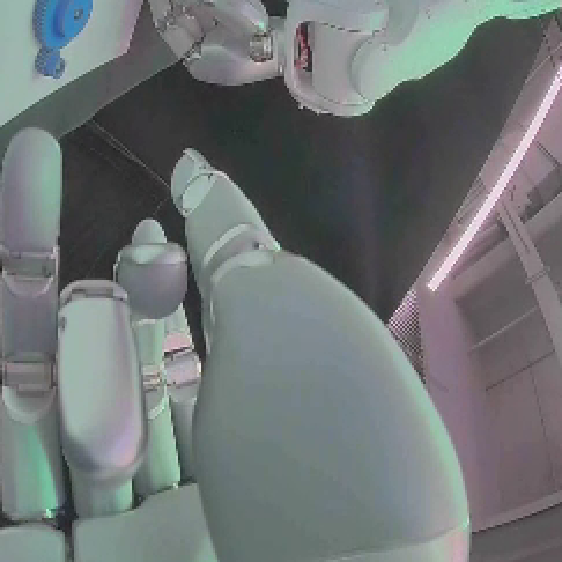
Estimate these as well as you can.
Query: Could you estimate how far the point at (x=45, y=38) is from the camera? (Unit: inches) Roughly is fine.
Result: 6 in.
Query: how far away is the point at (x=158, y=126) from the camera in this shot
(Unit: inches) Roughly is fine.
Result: 36 in.
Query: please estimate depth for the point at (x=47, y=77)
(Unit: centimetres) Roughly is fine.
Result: 21 cm.
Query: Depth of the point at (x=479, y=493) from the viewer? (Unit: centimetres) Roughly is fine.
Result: 193 cm.
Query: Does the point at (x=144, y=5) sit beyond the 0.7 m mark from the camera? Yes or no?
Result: No.
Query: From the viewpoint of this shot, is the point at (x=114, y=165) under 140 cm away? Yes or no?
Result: Yes.
